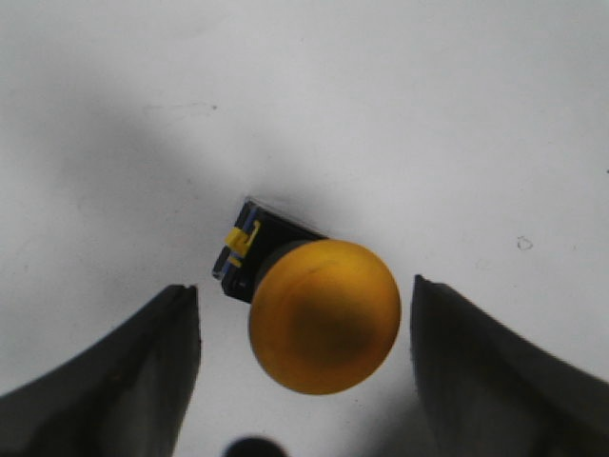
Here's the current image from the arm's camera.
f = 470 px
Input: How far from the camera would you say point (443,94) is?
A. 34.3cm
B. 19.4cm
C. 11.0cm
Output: B.
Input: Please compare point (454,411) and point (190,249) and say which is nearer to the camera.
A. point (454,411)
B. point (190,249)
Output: A.
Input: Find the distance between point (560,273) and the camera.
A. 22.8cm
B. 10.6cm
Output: A.
